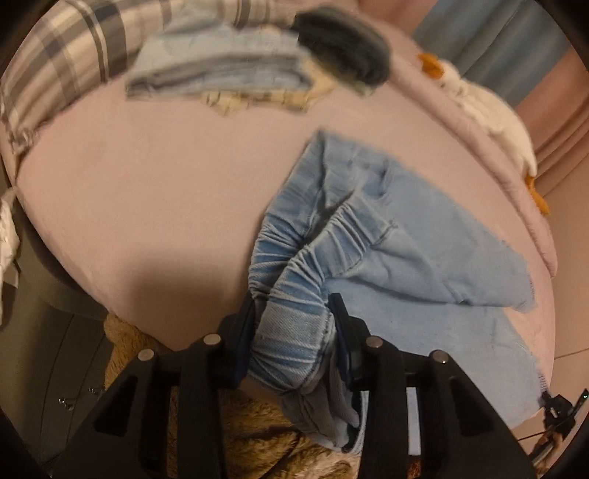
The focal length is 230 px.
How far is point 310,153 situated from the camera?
7.79 inches

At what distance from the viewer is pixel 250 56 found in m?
0.187

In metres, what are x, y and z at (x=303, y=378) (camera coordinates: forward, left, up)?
(0.094, -0.004, -0.066)

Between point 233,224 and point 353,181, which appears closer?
point 233,224

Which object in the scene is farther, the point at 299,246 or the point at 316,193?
the point at 316,193

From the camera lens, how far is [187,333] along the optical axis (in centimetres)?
11.8

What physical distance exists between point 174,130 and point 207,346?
0.641 ft

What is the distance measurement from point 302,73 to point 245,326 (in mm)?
266

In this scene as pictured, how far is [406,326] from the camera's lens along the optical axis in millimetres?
160

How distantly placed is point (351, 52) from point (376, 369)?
1.389ft

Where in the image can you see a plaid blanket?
[55, 55]

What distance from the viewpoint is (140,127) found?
0.537ft

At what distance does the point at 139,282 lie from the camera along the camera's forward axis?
0.120 metres

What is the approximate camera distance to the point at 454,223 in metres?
0.255

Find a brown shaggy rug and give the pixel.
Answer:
[257, 434]

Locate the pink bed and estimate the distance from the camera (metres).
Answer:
(147, 184), 0.147 metres

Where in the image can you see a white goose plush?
(489, 114)

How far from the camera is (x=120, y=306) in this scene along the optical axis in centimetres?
10.9

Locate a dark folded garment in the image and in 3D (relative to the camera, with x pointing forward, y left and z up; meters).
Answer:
(342,48), at (0.273, -0.079, 0.325)

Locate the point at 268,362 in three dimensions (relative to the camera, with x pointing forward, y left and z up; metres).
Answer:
(0.095, 0.013, -0.057)

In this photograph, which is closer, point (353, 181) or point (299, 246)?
point (299, 246)

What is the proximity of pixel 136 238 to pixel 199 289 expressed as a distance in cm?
5.9
